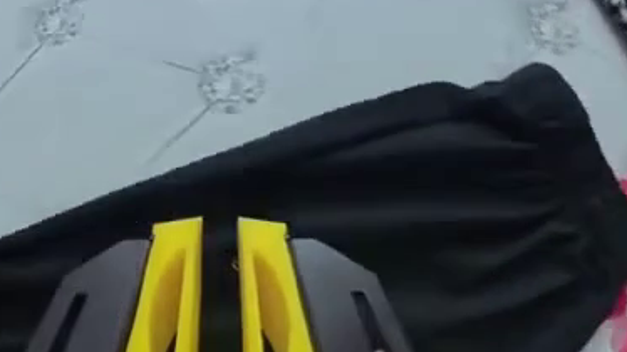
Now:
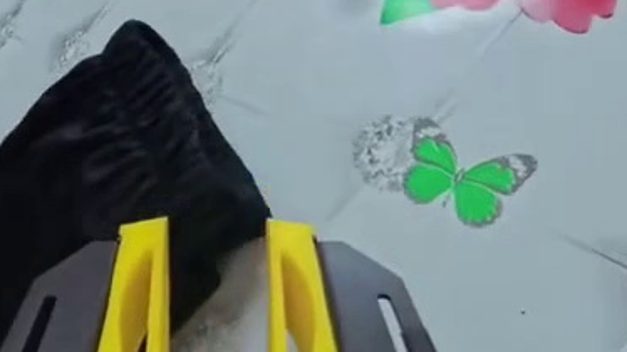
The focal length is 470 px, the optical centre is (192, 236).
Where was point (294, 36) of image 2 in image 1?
out of view
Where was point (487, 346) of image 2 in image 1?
out of view
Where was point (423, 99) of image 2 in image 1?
out of view
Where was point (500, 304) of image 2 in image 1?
out of view
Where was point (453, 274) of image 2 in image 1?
out of view
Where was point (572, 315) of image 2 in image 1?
out of view
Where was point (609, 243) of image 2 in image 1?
out of view
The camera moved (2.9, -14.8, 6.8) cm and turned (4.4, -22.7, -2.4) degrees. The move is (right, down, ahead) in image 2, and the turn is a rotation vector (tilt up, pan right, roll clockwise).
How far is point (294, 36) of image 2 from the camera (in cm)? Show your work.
In image 1: out of view, so can't triangulate
Depth ≈ 19.3 cm
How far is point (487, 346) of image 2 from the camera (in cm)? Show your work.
In image 1: out of view, so can't triangulate
Depth ≈ 13.3 cm
